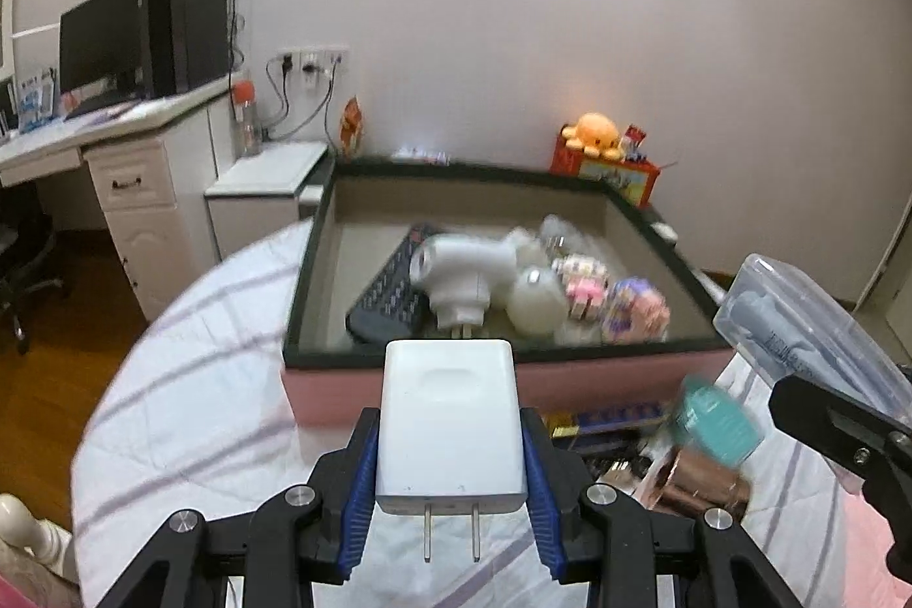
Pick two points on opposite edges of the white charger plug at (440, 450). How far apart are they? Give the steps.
True size ≈ 3.8 cm
Opposite edges: (378, 450), (523, 450)
Size in pixels = 523 - 378 = 145 px
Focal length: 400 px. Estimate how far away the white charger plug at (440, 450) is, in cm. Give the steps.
Distance = focal length · true size / size in pixels = 400 · 3.8 / 145 = 10.5 cm
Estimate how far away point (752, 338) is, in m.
0.105
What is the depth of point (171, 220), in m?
0.889
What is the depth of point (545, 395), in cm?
21.4
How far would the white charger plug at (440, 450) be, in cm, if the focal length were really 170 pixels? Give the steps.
Distance = focal length · true size / size in pixels = 170 · 3.8 / 145 = 4.5 cm
